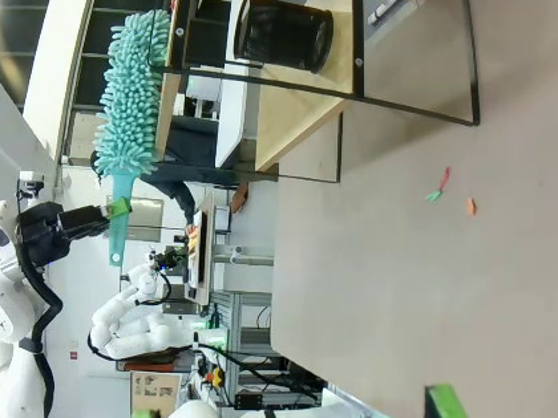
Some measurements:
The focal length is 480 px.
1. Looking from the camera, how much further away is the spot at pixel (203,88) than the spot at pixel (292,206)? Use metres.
Roughly 4.241 m farther from the camera.
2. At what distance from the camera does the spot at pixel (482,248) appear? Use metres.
About 0.482 m.
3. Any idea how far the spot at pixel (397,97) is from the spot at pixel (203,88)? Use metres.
Estimated: 4.955 m.
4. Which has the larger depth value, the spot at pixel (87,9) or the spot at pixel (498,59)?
The spot at pixel (87,9) is the farther one.
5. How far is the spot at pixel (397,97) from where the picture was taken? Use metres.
The camera is 0.697 m from the spot at pixel (397,97).
